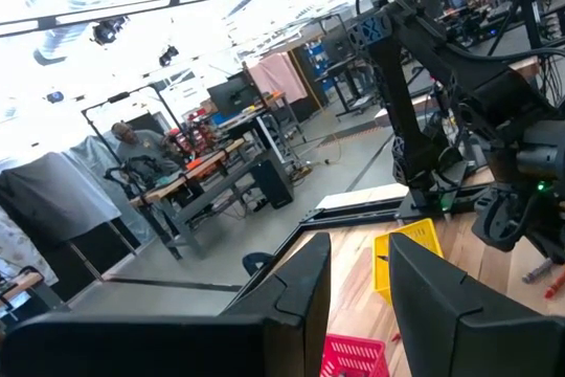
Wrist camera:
<question>If the photo were mistakenly rotated 180 degrees and then flipped left-to-right, which side of centre would the red-orange crayon at 549,293 be on, left or right?</question>
<answer>Right</answer>
<question>To push the red-orange crayon at 549,293 away from the gripper, which side of it should your hand go on, right or left, as seen from the camera?</question>
<answer>Left</answer>
